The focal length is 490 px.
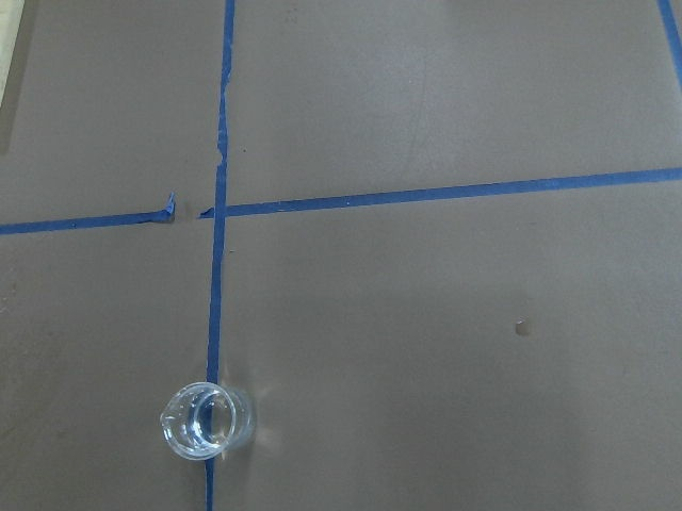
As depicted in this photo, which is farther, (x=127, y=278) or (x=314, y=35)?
(x=314, y=35)

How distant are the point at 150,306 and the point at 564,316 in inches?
13.07

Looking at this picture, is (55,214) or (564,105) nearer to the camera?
(564,105)

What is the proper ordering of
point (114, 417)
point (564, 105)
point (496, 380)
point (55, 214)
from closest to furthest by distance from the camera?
point (496, 380) < point (114, 417) < point (564, 105) < point (55, 214)

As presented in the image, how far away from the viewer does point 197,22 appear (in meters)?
0.49

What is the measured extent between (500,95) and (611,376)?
24.6 centimetres

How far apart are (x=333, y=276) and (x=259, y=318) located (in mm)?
69

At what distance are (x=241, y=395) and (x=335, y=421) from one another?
76 mm

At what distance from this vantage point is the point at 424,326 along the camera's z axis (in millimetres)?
383

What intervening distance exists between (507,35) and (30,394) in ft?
1.69

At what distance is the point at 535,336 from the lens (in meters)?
0.37

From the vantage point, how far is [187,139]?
45.7cm

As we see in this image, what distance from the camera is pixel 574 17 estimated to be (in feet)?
1.45

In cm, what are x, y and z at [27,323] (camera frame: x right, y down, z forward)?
(-27.3, 6.0, 42.5)

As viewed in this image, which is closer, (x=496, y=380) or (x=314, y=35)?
(x=496, y=380)

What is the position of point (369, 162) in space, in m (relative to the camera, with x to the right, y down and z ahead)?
(0.023, -0.080, 0.427)

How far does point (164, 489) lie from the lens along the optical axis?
373 millimetres

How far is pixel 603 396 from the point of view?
0.35 m

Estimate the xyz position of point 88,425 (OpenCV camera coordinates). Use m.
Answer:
(-0.203, 0.137, 0.394)

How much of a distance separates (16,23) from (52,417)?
409 millimetres

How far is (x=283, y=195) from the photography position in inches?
16.88

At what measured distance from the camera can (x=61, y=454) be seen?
39.0 centimetres

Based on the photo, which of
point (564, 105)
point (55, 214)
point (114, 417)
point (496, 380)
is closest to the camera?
point (496, 380)
